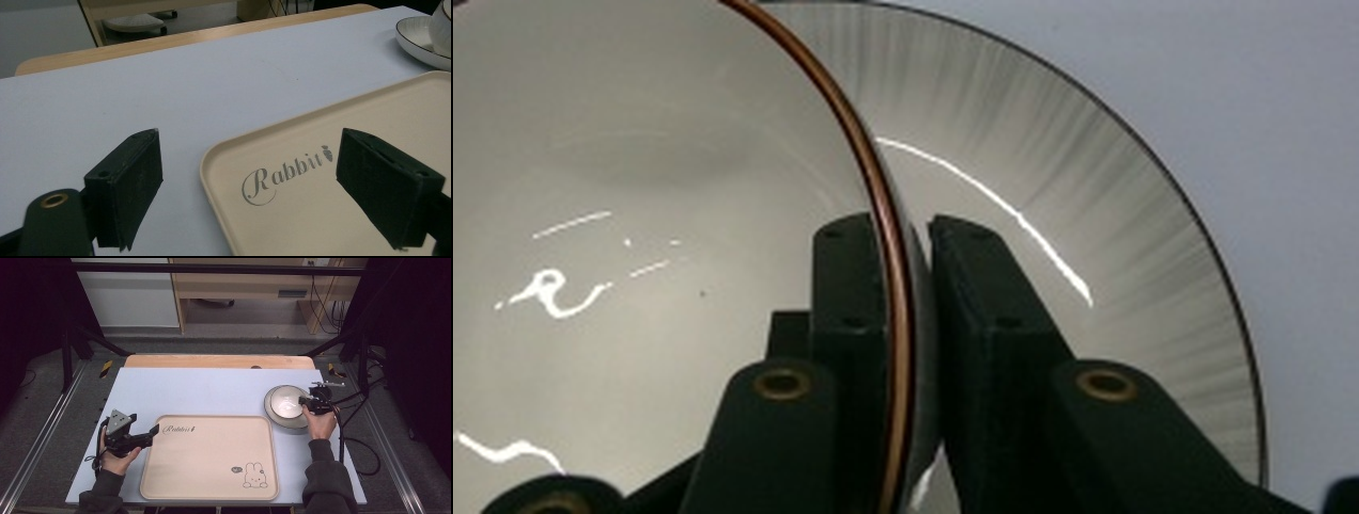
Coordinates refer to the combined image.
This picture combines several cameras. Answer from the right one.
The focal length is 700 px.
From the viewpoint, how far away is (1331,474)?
0.467 ft

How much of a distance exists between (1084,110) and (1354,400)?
7.8 cm

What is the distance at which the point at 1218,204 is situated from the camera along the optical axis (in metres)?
0.169

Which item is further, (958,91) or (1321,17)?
(1321,17)

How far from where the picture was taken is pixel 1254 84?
18.2 centimetres

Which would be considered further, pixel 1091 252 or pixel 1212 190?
pixel 1212 190

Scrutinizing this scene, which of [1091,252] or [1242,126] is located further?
[1242,126]

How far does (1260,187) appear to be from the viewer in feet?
0.556

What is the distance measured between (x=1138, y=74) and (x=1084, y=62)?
0.046 feet

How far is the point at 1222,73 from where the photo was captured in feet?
0.605

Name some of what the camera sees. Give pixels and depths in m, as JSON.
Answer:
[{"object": "grey ribbed plate", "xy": [1109, 217], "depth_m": 0.146}]

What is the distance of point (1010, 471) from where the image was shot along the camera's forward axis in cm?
7.6

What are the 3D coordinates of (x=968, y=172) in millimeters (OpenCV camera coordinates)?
(14, -20, 161)

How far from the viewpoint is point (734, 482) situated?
55mm

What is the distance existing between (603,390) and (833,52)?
3.57 inches

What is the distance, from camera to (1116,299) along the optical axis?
144 mm

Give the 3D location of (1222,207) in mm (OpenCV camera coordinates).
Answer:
(72, -12, 168)

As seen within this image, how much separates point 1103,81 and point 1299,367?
8.1 centimetres
